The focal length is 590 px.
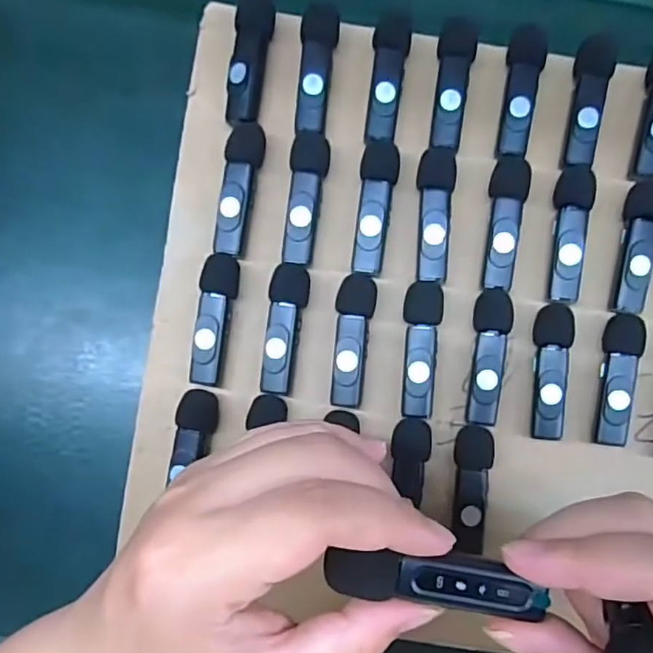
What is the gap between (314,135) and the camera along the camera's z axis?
0.308 m

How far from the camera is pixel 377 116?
306mm

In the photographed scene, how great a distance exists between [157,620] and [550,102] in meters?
0.299

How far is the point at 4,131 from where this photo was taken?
0.357 meters

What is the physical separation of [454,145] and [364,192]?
0.168 feet

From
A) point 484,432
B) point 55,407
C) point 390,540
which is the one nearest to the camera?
point 390,540

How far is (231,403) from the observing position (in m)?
0.298

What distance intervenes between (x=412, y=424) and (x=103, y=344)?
0.179 m

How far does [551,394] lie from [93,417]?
24.5cm

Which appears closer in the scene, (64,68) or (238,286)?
(238,286)

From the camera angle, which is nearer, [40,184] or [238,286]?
[238,286]

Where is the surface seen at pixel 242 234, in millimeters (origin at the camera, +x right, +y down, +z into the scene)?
(-41, -44, 304)

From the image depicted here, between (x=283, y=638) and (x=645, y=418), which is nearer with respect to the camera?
(x=283, y=638)

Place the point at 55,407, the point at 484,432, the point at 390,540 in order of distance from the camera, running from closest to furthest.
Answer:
the point at 390,540
the point at 484,432
the point at 55,407

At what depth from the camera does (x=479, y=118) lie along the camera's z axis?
30.8cm

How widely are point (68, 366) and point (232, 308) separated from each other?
0.344 ft

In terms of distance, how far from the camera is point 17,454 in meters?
0.331

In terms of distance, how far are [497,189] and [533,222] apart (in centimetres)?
2.6

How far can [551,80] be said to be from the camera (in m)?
0.315

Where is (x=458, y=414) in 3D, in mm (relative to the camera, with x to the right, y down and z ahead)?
(68, 45, 292)

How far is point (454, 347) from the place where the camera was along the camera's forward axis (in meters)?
0.296

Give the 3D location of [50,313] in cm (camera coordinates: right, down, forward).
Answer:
(-15.2, -0.5, 34.0)

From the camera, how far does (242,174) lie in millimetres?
305
